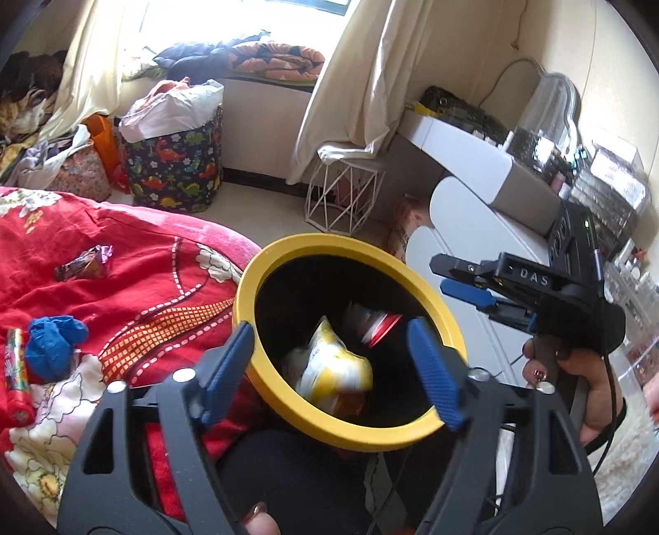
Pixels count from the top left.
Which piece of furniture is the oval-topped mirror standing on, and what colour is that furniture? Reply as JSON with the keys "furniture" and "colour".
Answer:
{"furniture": "dressing table", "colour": "white"}
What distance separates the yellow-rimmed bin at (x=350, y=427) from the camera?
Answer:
Around 15.5 cm.
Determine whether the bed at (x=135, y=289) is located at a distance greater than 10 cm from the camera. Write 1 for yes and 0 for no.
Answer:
1
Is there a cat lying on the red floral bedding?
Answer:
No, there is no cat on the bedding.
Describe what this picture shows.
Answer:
A bedroom is seen from a gripper camera, with black and blue gripper jaws around a bin holding some wrappers, a red floral bed on the left, a white dressing table on the right and a hand holding a second gripper device.
